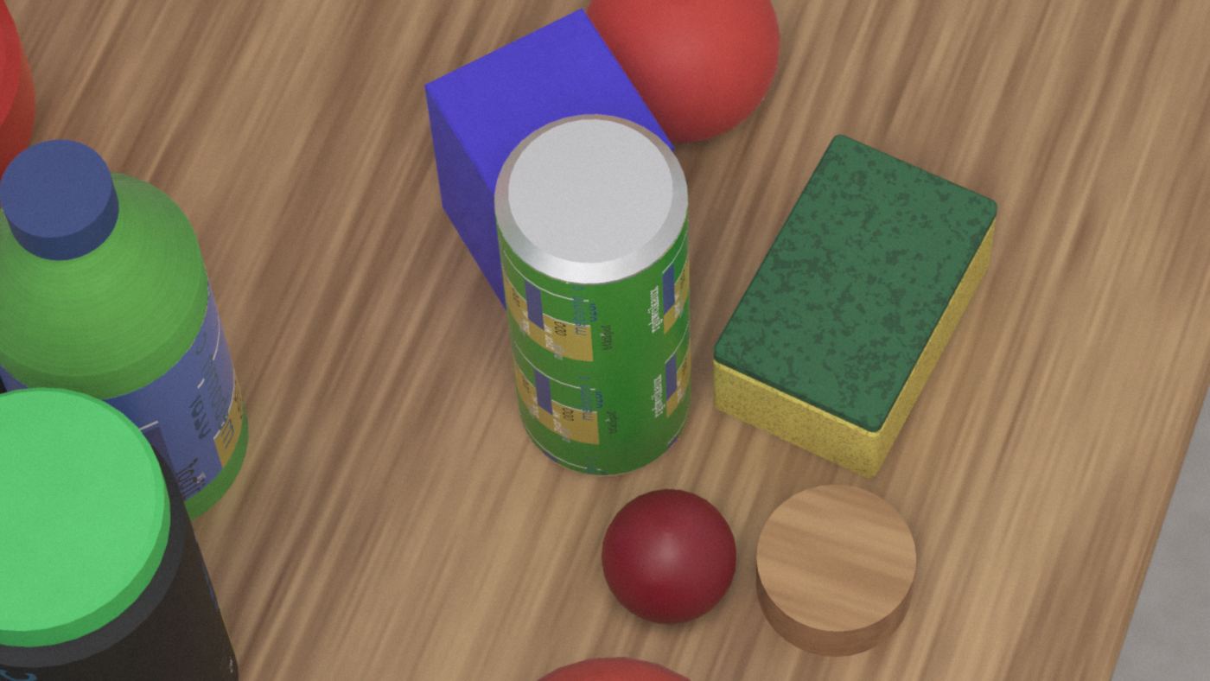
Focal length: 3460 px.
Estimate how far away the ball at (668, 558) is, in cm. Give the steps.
Real size ≈ 3.9 cm
Edge pixels: (668, 489), (668, 624)
Size in pixels = 624 - 489 = 135 px
Depth = focal length × real size / size in pixels = 3460 × 3.9 / 135 = 100.0 cm
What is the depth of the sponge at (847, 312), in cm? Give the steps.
Real size ≈ 9.2 cm
Edge pixels: (780, 438), (924, 170)
Size in pixels = √((924 - 780)² + (438 - 170)²) = 304 px
Depth = focal length × real size / size in pixels = 3460 × 9.2 / 304 = 104.7 cm
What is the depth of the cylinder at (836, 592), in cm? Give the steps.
Real size ≈ 5.1 cm
Edge pixels: (836, 485), (836, 656)
Size in pixels = 656 - 485 = 171 px
Depth = focal length × real size / size in pixels = 3460 × 5.1 / 171 = 103.2 cm
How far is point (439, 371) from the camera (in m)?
1.070
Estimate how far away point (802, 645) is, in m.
1.021
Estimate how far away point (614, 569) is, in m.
1.007
